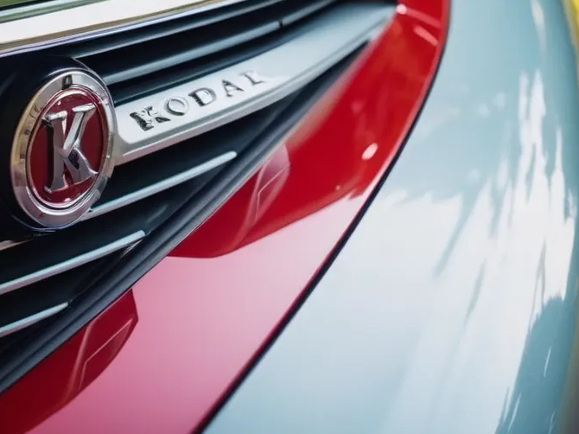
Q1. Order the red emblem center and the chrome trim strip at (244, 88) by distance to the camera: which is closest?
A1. The red emblem center

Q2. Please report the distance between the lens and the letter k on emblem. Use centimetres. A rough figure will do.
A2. 67 centimeters

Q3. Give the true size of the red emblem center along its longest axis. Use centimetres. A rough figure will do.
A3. 5 centimeters

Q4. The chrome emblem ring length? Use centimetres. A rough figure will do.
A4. 7 centimeters

